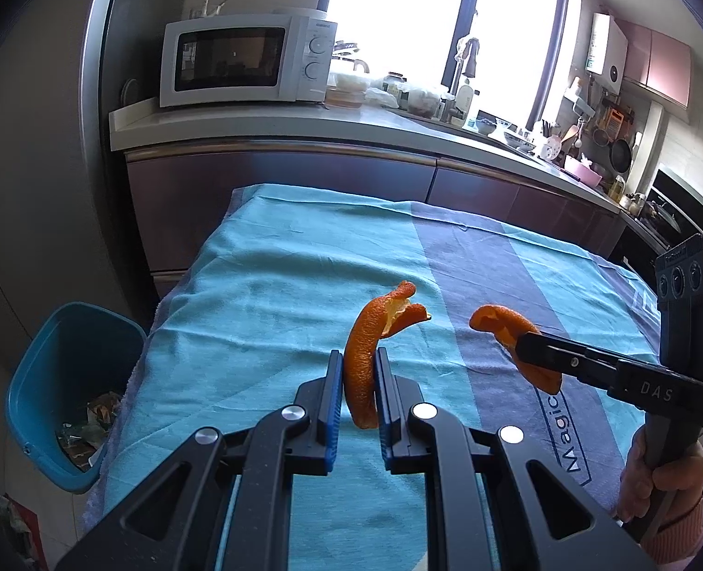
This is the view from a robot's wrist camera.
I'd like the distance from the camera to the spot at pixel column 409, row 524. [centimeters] The depth is 11.7 centimeters.
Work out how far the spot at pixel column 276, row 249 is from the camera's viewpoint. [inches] About 10.5 inches.
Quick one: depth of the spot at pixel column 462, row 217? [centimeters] I'd estimate 41.5 centimeters.
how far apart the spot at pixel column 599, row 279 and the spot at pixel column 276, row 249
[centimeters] Best guess: 56.0 centimeters.
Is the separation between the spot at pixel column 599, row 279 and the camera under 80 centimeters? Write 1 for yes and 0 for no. 1
